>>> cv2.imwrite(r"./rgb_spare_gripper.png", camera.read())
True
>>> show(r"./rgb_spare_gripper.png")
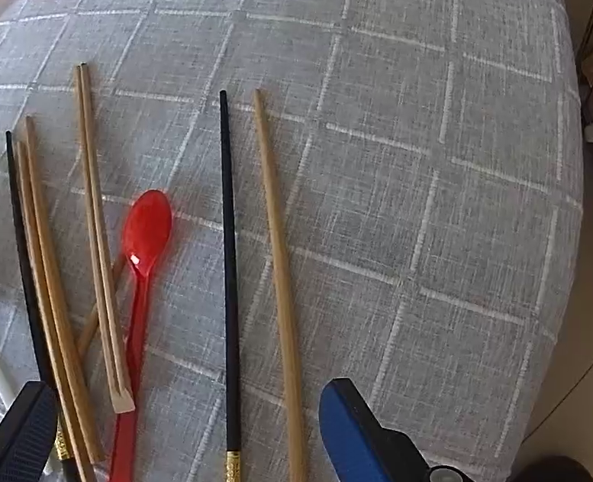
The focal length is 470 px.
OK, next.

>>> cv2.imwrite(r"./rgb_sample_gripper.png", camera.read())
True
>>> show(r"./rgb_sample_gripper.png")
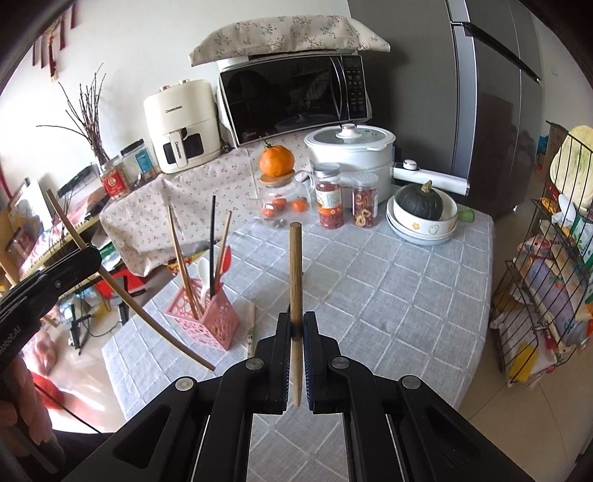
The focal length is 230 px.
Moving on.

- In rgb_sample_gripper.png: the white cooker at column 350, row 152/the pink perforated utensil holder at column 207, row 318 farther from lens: the white cooker
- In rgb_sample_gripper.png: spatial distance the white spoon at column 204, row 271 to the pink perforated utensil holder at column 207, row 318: 0.070 metres
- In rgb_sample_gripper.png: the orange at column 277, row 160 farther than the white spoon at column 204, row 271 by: 0.145 metres
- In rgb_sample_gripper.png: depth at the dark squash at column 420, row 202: 0.395 metres
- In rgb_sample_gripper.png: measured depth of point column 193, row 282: 0.343 metres
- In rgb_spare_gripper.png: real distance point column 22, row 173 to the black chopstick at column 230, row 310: 0.172 metres
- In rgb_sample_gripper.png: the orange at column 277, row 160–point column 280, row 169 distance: 0.023 metres
